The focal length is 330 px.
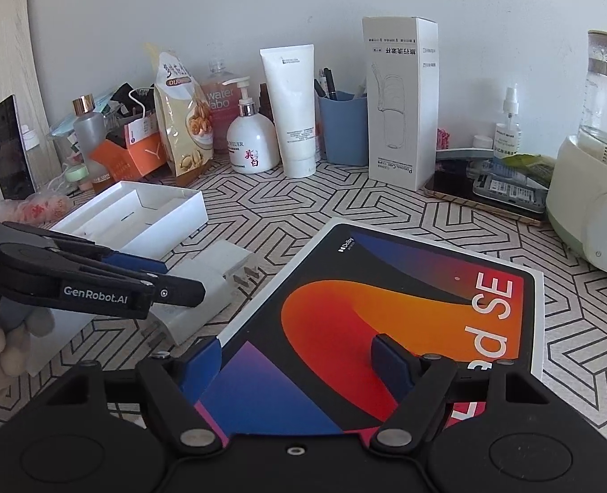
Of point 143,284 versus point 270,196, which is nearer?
point 143,284

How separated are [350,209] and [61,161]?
1.142 metres

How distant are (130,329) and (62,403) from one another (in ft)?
0.670

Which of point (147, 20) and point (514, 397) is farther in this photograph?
point (147, 20)

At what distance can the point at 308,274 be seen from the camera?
21.8 cm

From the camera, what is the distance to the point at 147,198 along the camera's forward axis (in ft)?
1.344

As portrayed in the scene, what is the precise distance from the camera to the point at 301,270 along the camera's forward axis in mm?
221

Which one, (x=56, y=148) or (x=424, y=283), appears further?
(x=56, y=148)

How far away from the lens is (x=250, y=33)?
0.487 m

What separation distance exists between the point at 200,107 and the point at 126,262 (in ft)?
1.041

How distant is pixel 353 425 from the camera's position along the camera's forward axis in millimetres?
129

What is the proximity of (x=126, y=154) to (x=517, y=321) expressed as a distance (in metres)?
0.531

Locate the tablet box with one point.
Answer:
(390, 314)

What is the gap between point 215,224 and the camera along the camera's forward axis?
0.368 metres

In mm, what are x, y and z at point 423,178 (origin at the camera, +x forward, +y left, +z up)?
(398, -152, 88)

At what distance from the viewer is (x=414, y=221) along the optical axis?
33.8cm

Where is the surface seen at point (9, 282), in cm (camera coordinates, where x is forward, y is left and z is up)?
(10.3, 12.9, -1.3)

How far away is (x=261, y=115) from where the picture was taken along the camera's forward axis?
46.5cm
